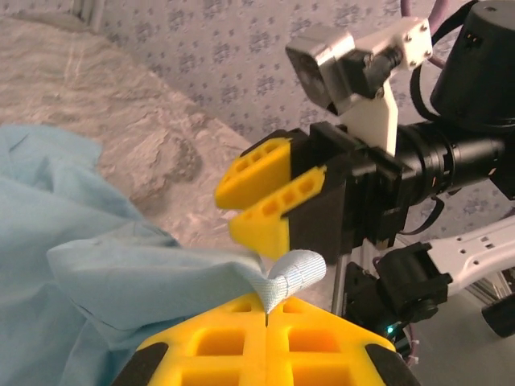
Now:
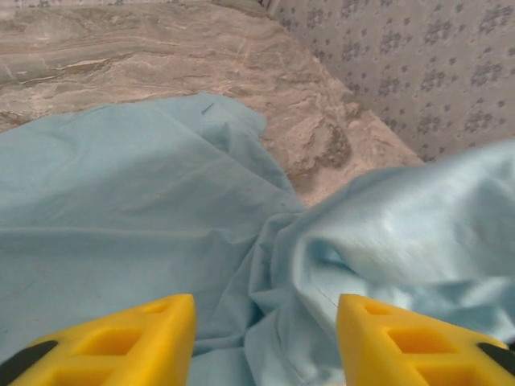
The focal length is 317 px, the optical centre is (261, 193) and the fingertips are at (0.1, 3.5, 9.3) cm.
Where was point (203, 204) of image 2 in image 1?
[27, 257]
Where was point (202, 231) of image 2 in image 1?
[31, 288]
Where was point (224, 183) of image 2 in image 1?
[52, 227]
